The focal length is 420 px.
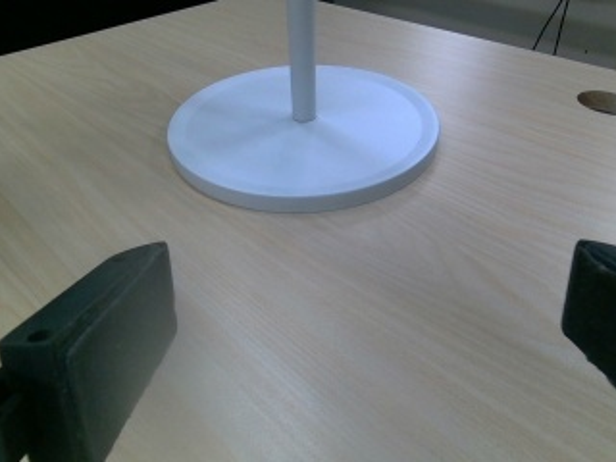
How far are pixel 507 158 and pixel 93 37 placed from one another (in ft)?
1.66

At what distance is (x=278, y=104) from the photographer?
1.136ft

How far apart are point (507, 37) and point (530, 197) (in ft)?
4.40

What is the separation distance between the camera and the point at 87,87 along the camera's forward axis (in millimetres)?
418

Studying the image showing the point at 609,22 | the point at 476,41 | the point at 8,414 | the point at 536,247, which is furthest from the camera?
the point at 609,22

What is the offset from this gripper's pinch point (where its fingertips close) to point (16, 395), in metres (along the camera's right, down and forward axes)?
(-0.056, 0.017, -0.051)

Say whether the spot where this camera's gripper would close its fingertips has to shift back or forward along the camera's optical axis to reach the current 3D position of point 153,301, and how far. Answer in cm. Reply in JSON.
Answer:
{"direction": "back", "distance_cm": 2.8}

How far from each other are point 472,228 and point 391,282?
2.63 inches

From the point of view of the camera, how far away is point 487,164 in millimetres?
292

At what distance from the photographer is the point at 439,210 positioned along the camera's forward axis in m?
0.26

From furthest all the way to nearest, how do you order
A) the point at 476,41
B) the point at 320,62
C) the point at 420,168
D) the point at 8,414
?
the point at 476,41 → the point at 320,62 → the point at 420,168 → the point at 8,414

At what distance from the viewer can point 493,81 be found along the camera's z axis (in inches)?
15.52

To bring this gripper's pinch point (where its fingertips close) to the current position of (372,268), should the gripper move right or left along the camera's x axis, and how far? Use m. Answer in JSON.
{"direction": "right", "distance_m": 0.020}

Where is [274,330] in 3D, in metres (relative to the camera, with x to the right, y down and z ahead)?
(-0.016, 0.047, 0.198)

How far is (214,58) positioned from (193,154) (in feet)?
0.71

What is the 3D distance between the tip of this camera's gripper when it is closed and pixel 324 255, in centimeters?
12.2

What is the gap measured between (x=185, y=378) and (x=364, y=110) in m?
0.24

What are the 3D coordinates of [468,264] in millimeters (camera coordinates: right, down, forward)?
(87, 18, 222)

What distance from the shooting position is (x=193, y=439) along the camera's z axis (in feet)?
0.54

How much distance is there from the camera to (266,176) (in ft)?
0.90

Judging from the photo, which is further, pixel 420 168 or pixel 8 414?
pixel 420 168

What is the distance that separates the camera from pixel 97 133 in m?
0.35

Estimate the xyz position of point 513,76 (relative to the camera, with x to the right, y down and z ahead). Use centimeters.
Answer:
(20.5, -15.5, 40.5)

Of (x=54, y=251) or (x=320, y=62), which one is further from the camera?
(x=320, y=62)

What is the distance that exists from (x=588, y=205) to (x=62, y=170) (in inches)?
14.15

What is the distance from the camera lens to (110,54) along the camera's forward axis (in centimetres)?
48.2

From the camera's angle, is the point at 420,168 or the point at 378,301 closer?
the point at 378,301
